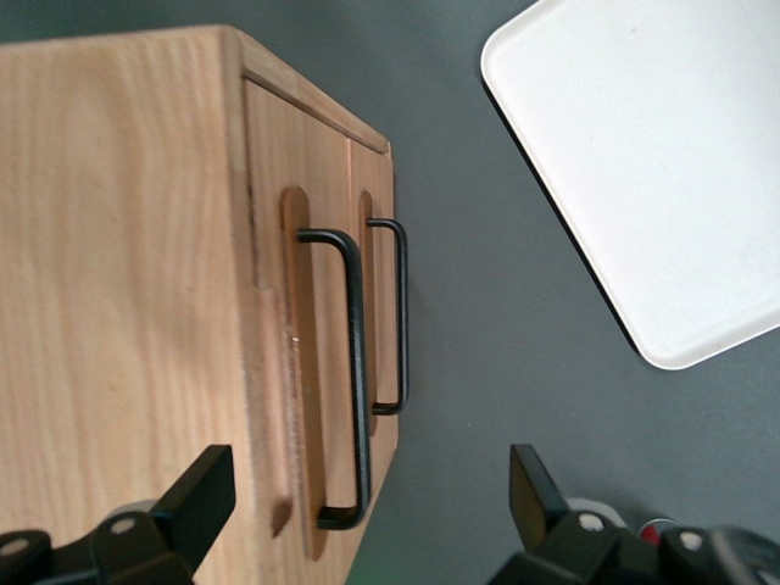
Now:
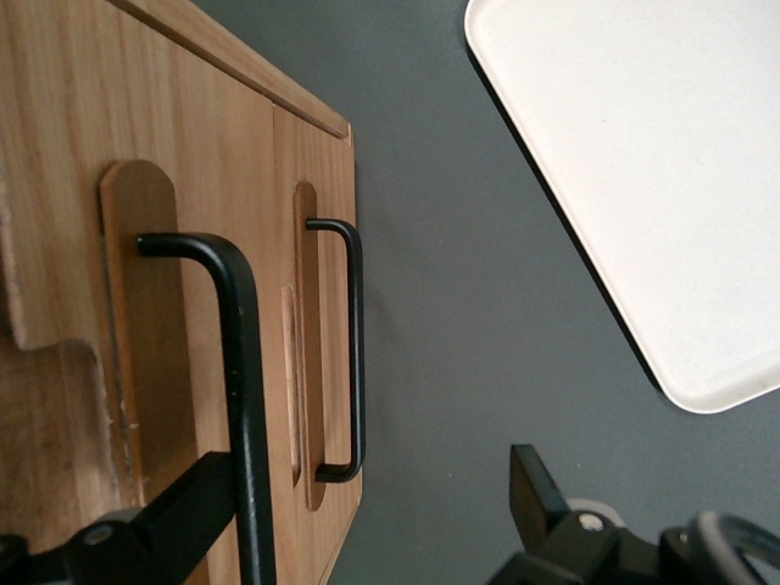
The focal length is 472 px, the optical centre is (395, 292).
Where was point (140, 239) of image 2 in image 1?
[299, 232]
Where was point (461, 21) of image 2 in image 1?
[478, 60]
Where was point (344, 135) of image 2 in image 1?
[385, 152]
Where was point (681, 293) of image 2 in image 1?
[654, 274]
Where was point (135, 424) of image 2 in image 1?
[297, 339]
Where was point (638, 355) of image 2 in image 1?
[620, 324]
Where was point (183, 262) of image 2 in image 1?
[314, 247]
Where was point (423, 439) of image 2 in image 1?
[448, 395]
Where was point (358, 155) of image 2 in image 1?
[396, 166]
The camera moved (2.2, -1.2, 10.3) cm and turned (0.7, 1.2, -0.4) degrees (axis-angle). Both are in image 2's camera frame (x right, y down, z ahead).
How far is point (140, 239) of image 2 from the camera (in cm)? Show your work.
Match in image 1: (299, 232)
Lens distortion: small
Corrected for the turn = (299, 232) rotated by (-0.7, -1.2, 0.4) degrees = (289, 237)
Parallax in x = 289 − 140 = 149 px
Pixels from centre = 289 − 395 = -106 px
Depth = (focal length × move right − pixels from centre × move ahead) / parallax = (472 × 2.2 − (-106) × 10.3) / 149 = (1038.4 − (-1091.8)) / 149 = 2130.2 / 149 = 14.3 cm
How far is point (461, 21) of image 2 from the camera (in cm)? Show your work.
Match in image 1: (478, 60)
Lens distortion: small
Corrected for the turn = (478, 60) rotated by (-0.7, -1.2, 0.4) degrees = (469, 68)
Parallax in y = 68 − 21 = 47 px
Pixels from centre = 68 − 292 = -224 px
Depth = (focal length × move down − pixels from centre × move ahead) / parallax = (472 × (-1.2) − (-224) × 10.3) / 47 = (-566.4 − (-2307.2)) / 47 = 1740.8 / 47 = 37.0 cm
